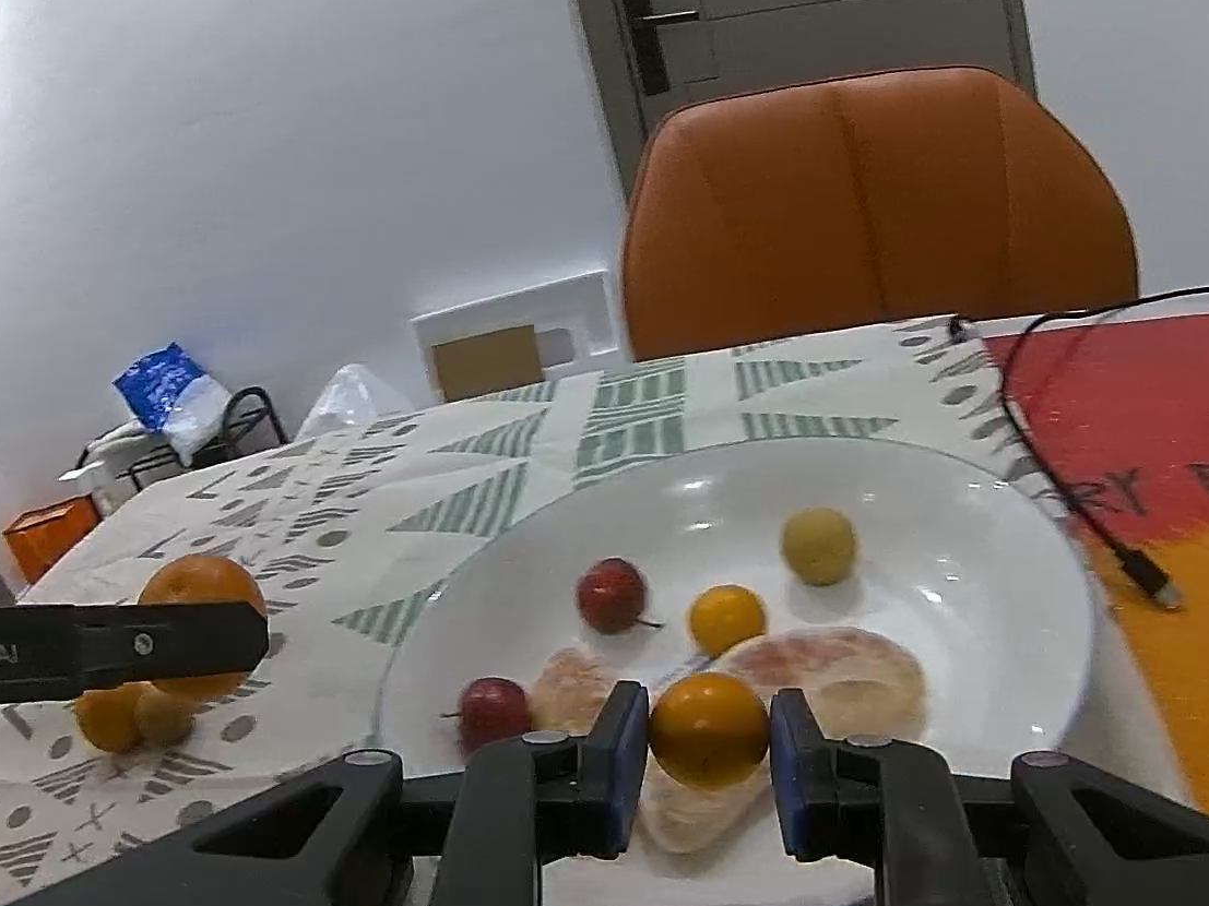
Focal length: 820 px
Edge to edge, how wide is the red fruit at (615, 593)?
2.5 cm

Depth-wise, the white plate at (967, 572) or the small orange fruit at (706, 725): which comes first?
the small orange fruit

Give an estimate of the distance between the small orange fruit at (706, 725) and the red fruit at (615, 593).
15.1 cm

